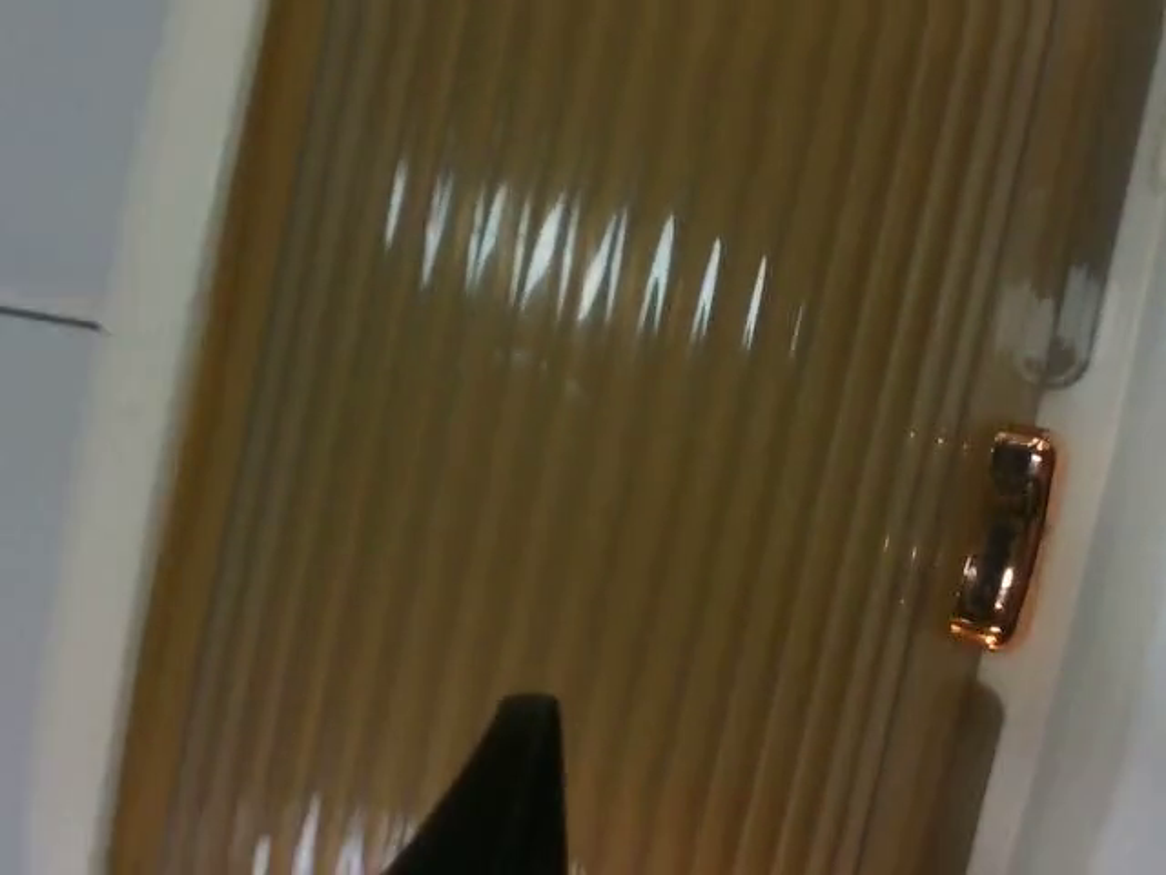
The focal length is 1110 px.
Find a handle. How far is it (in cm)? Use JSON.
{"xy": [1002, 536], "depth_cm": 22.2}
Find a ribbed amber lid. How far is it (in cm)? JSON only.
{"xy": [602, 454], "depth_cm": 22.5}
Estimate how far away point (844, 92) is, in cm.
21.9
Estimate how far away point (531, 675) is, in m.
0.23
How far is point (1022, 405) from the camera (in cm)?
22.5
